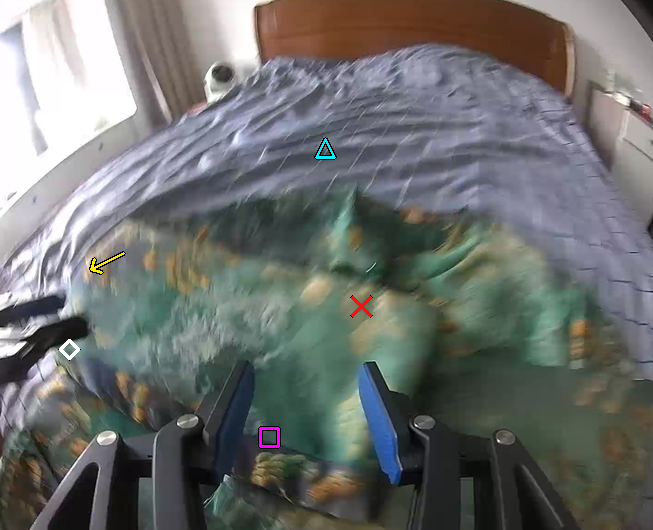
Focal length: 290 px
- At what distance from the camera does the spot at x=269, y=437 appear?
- 14.4 cm
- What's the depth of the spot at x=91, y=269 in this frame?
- 23.1 cm
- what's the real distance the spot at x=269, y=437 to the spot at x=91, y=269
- 25.6 cm
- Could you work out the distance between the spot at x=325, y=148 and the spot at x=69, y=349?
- 47.6 cm
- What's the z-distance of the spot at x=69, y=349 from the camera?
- 16.9 cm
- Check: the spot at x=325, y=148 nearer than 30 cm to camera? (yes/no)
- No
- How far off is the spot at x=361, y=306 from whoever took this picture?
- 19.3 cm
